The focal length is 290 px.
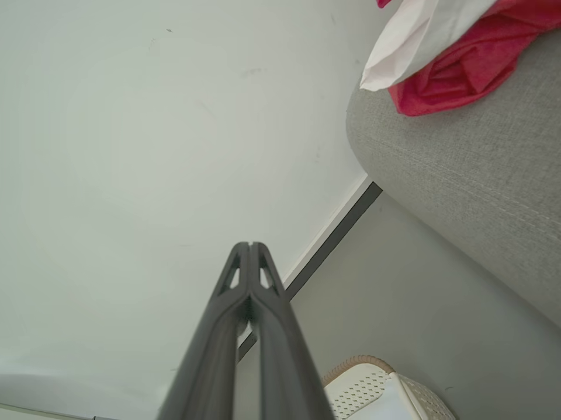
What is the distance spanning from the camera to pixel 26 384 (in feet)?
2.605

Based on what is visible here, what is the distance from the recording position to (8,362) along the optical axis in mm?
739

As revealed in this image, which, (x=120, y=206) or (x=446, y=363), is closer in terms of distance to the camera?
(x=446, y=363)

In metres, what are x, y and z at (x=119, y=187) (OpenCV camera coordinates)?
(-0.360, -0.052, 0.605)

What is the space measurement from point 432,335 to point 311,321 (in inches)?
12.88

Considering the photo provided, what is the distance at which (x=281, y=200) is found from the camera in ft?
2.341

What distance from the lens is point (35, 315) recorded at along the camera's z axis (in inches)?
27.38

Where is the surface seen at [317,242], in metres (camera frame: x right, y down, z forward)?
(0.096, 0.090, 0.783)

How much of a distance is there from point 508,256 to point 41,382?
125.0 cm

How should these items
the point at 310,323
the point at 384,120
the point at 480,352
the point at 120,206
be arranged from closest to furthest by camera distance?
the point at 384,120 → the point at 480,352 → the point at 120,206 → the point at 310,323

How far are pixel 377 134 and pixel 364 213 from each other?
18.95 inches

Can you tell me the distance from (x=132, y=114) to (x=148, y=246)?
1.030 ft

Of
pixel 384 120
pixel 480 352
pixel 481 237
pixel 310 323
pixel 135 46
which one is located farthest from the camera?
pixel 310 323

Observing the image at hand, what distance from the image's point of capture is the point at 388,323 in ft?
1.906

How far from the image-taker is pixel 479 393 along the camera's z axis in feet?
1.343

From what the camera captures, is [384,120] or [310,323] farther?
[310,323]

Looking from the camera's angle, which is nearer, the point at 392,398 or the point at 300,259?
the point at 392,398

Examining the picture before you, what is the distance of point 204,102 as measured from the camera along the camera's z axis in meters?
0.576

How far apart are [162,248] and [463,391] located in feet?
2.180

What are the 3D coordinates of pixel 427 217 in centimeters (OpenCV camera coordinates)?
(15.2, 0.9, 31.1)

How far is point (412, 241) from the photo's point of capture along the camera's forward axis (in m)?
0.630

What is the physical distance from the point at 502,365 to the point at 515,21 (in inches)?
17.49

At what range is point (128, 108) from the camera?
546 mm
